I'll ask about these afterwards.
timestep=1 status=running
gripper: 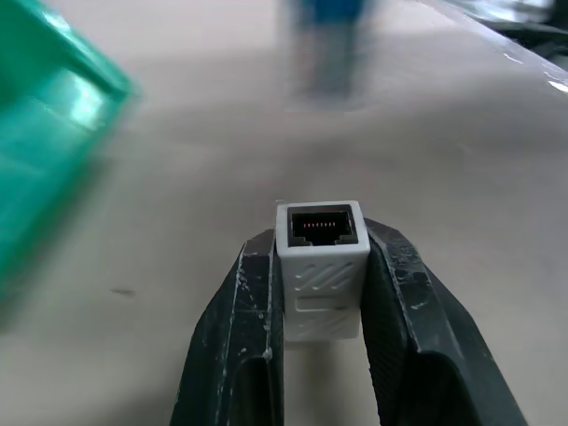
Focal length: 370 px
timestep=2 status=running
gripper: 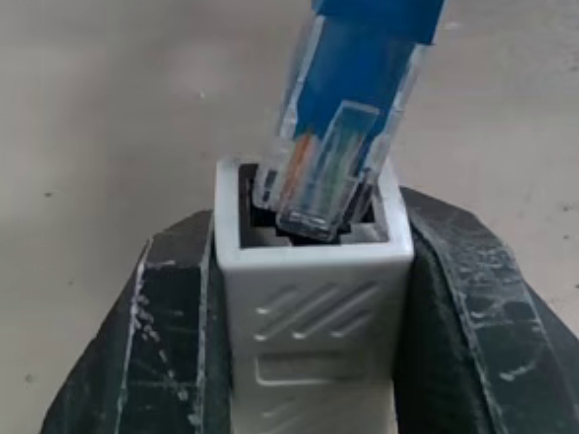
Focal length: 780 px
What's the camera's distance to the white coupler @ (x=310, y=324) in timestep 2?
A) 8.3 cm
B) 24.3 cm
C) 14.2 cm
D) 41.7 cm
A
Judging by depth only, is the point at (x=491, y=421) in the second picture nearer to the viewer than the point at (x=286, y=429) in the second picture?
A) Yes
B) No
A
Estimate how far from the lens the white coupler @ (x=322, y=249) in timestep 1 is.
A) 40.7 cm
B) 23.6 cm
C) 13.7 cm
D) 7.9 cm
D
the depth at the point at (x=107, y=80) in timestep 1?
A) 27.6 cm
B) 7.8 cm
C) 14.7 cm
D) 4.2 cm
C
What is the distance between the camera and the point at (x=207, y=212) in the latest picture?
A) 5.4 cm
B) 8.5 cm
B
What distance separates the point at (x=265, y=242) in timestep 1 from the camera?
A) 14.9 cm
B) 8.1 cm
B
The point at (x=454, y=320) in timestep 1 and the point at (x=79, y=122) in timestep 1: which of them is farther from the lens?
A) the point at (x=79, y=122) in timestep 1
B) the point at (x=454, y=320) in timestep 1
A
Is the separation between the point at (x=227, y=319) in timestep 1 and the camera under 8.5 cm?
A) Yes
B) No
A
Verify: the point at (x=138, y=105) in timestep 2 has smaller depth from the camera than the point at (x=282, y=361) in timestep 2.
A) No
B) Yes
A
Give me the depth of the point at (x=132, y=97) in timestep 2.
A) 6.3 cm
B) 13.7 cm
B
